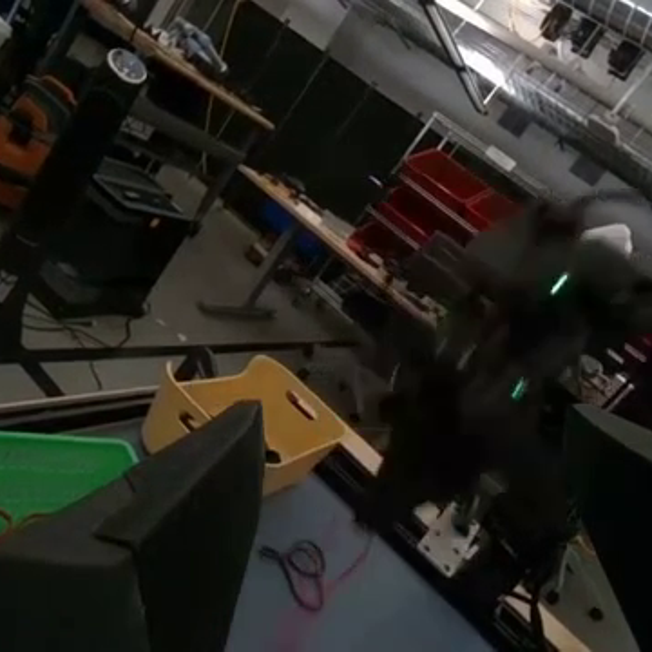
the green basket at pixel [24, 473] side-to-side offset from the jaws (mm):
243 to the left
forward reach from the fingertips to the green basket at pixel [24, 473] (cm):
24
